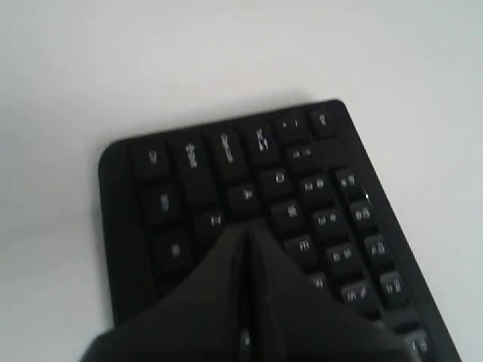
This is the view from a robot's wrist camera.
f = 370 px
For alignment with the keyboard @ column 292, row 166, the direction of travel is right.
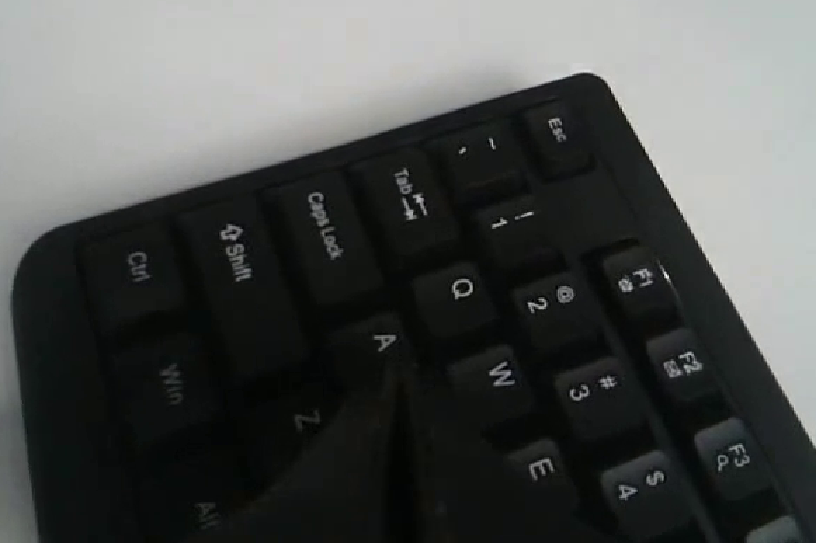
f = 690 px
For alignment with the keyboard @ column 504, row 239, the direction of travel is right.
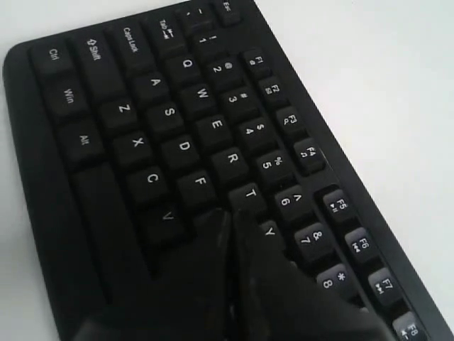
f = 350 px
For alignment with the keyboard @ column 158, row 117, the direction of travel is left.
